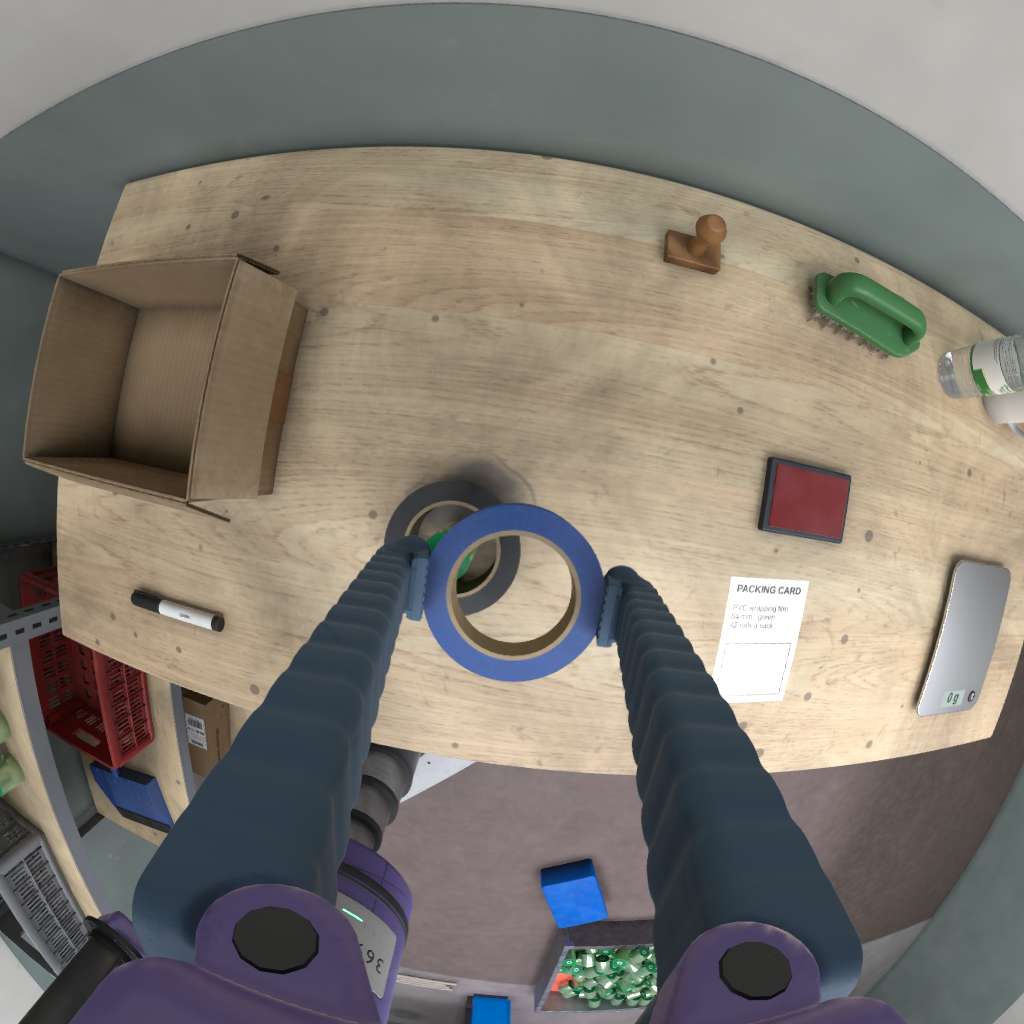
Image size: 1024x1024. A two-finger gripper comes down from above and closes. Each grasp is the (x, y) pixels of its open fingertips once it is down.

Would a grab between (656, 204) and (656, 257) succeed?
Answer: No

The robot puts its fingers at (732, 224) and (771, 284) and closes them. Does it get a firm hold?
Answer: No

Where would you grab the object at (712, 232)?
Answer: [[684, 209], [726, 267]]

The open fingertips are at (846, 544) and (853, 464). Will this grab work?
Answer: No

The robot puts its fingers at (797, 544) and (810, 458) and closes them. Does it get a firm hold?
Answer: Yes

